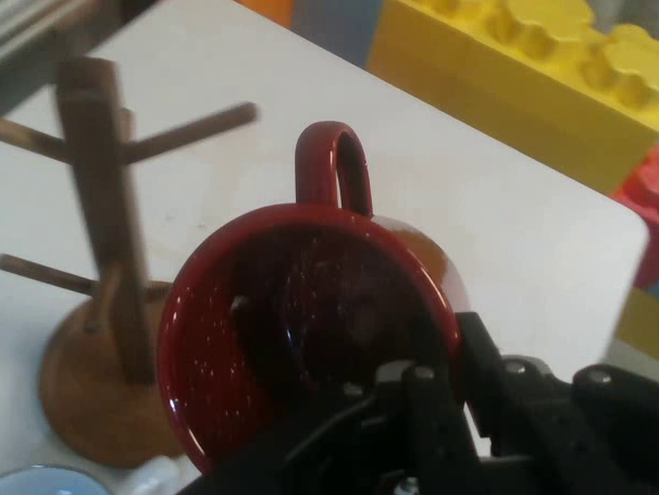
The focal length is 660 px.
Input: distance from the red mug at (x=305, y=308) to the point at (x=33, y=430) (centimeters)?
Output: 33.9 centimeters
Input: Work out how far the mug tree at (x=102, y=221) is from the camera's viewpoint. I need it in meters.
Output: 0.338 meters
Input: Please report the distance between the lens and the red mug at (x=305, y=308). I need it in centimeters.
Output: 24.0 centimeters
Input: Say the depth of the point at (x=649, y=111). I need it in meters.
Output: 0.933 meters
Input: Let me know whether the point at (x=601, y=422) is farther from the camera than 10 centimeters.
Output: Yes
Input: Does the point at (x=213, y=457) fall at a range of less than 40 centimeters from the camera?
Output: Yes
